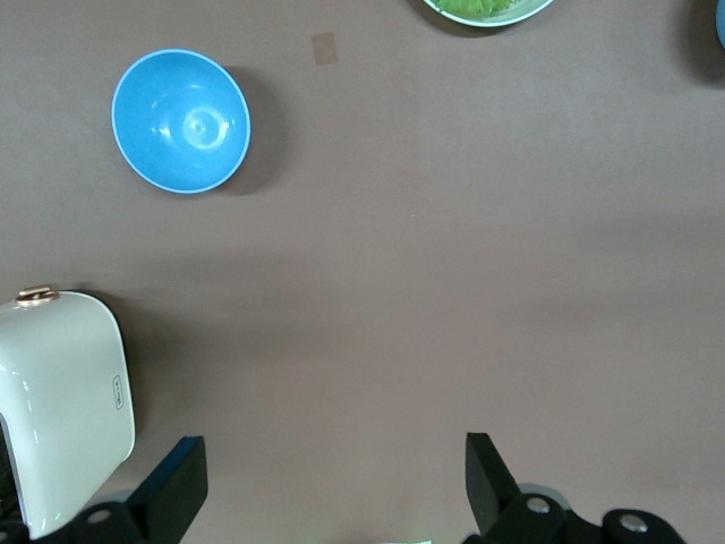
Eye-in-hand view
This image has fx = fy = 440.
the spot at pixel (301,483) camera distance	589 mm
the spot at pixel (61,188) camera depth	494 mm
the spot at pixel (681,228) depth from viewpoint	509 mm
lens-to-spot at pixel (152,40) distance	459 mm
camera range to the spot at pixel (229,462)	581 mm
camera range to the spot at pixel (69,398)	430 mm
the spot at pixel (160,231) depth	507 mm
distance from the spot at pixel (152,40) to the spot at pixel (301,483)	561 mm
